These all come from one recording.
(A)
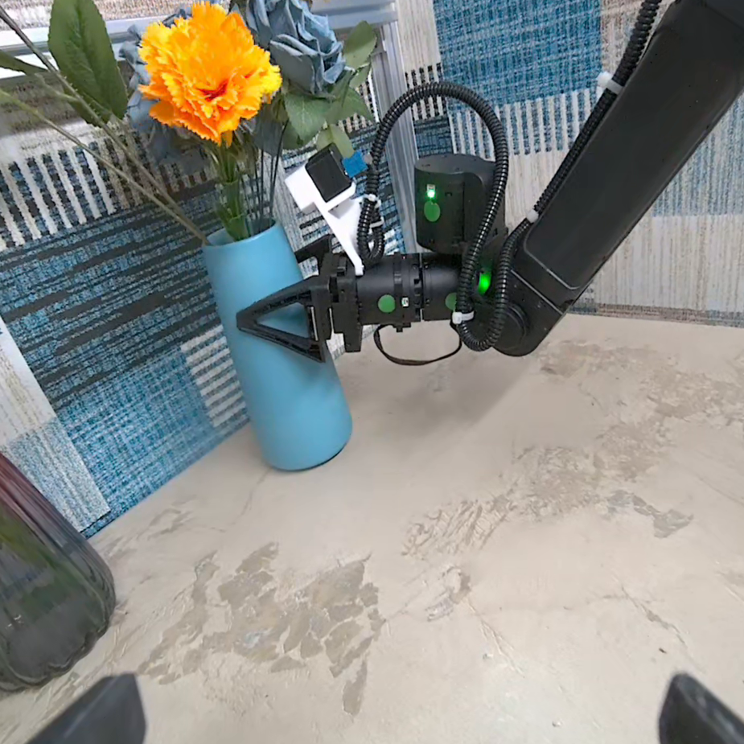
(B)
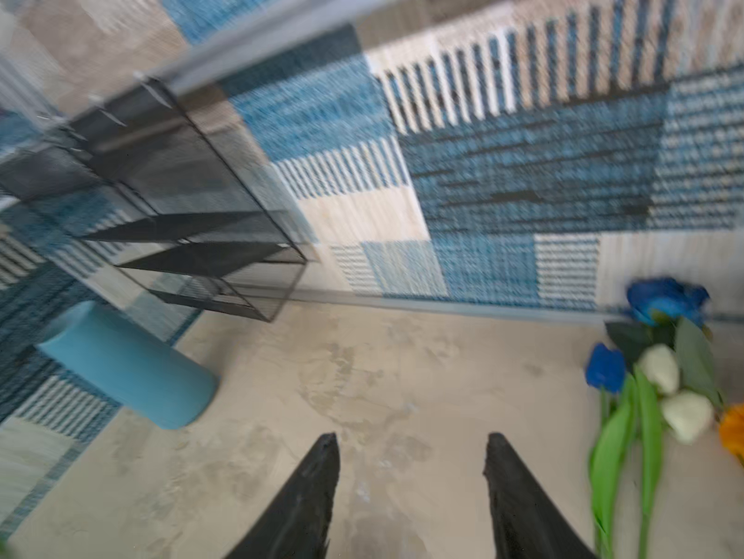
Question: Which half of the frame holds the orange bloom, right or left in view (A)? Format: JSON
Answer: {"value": "left"}

